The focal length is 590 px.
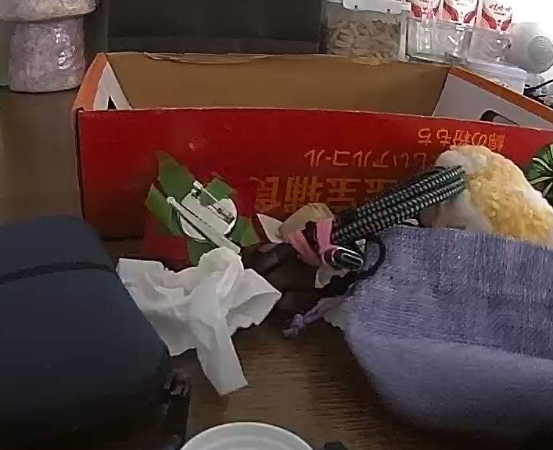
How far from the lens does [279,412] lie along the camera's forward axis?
199mm

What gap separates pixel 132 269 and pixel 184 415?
0.10 meters

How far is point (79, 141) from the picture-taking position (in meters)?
0.28

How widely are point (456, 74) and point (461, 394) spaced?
430 millimetres

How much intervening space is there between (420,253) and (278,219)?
4.20 inches

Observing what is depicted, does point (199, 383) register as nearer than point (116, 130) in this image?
Yes

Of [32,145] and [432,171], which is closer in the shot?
[432,171]

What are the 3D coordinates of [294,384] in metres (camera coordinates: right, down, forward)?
(0.007, 0.060, 0.213)

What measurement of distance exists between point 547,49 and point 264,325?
773 mm

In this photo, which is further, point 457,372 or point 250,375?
point 250,375

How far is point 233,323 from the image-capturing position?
0.23 meters

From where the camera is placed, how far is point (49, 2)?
626 mm

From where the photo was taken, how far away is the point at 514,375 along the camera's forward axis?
0.543 ft

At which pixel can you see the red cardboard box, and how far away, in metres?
(333, 156), 0.317 metres

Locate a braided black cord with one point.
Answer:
(402, 199)

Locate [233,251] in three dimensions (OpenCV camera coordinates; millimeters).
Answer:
(-18, 11, 240)

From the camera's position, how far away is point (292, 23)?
69.4 centimetres

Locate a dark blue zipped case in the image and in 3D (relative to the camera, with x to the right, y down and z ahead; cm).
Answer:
(42, 329), at (-7.8, 3.3, 18.2)

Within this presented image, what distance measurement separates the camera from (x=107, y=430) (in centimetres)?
18.3

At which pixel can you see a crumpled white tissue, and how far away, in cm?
[202,301], 21.5 cm

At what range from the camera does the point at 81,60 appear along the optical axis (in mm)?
697
